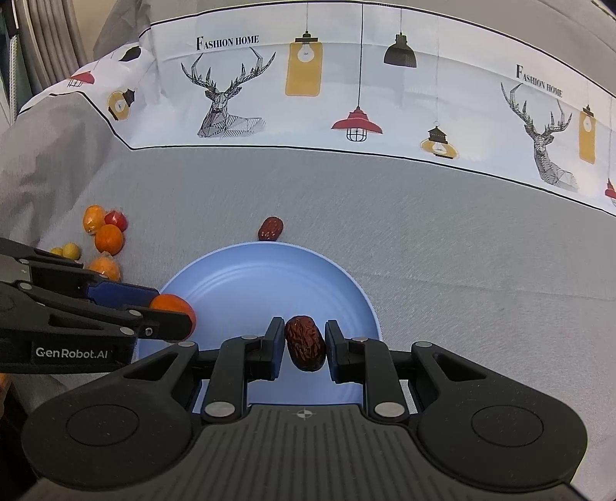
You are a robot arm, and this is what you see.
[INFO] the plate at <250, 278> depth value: 10.6 in
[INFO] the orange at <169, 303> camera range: 7.1 in
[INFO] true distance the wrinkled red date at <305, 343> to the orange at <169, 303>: 4.3 in
